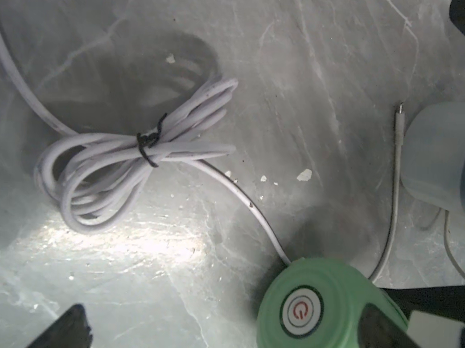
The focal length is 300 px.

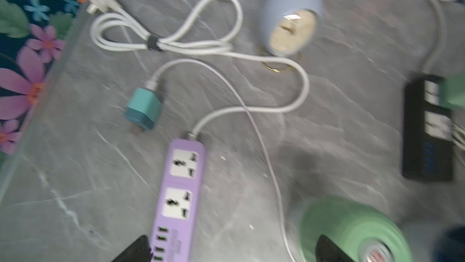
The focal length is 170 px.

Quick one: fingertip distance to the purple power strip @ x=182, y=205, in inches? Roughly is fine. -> 6
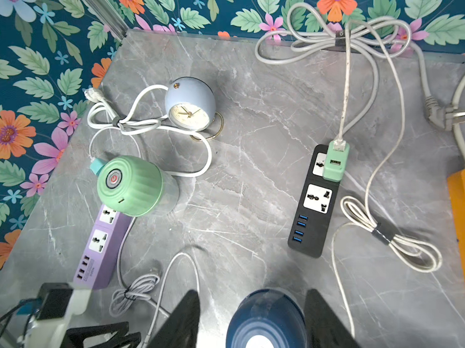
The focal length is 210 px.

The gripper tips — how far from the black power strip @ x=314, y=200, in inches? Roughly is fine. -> 9
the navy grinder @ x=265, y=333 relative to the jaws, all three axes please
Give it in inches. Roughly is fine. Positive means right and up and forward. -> 1, -5, 2
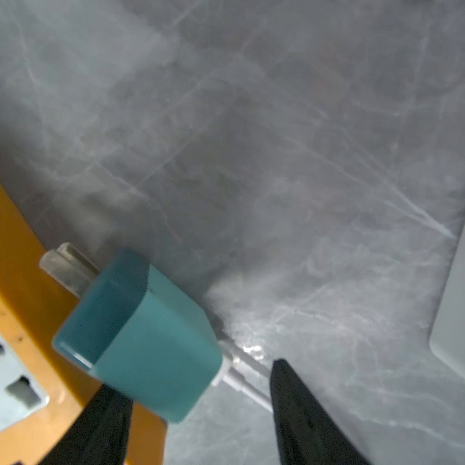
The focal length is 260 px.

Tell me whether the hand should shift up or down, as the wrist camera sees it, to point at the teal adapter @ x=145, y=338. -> up
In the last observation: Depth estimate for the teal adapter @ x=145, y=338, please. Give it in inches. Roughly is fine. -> 3
